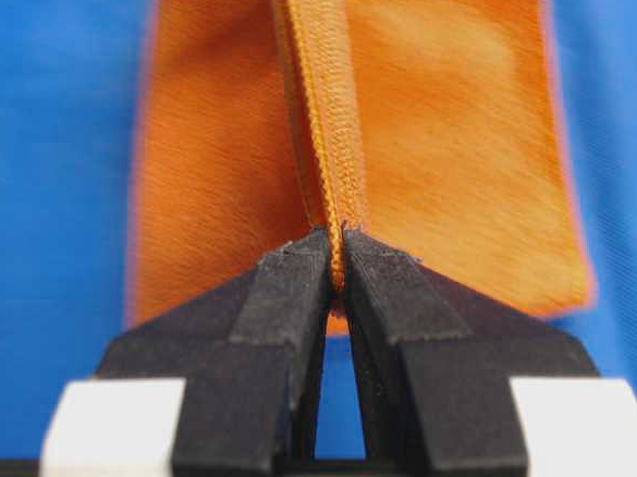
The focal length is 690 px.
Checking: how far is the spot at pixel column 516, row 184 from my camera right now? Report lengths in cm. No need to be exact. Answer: Somewhere near 24 cm.
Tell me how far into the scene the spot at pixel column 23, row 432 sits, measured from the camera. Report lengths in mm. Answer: Its depth is about 244 mm.
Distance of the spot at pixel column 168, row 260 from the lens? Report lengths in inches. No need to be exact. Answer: 9 in or so.
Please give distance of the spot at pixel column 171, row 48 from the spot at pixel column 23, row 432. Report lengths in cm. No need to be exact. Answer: Approximately 15 cm.
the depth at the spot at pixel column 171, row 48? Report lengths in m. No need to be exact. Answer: I'd estimate 0.25 m.
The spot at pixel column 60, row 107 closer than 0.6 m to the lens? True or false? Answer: true
